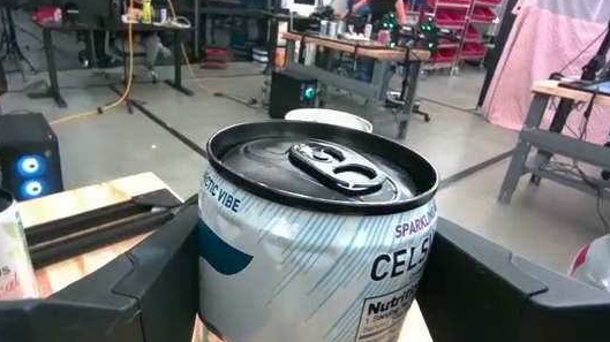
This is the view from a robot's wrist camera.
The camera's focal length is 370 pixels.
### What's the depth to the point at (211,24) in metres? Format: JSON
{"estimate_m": 5.08}

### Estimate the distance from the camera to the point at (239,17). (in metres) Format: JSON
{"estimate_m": 5.15}

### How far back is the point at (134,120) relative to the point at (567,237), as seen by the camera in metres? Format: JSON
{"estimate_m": 0.99}

